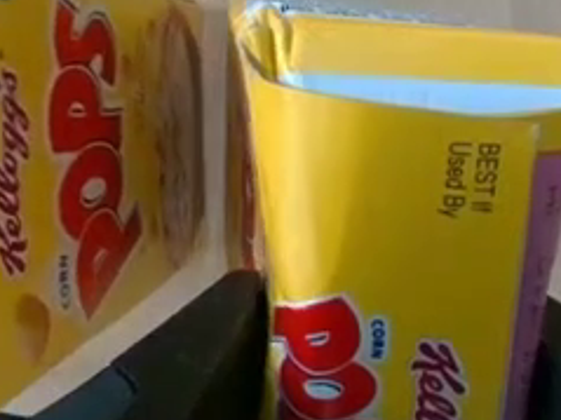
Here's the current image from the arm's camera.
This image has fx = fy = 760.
(1) Kindly provide the distance between the spot at (186, 240) and the spot at (426, 273). Give it in cm.
Solution: around 13.4 cm
(2) Kindly provide the distance between the spot at (343, 50) and the spot at (95, 249). Give it in cm.
Solution: around 8.5 cm
(3) Kindly provide the distance between the spot at (534, 254) and the spot at (245, 339). Give it in cm.
Solution: around 3.3 cm
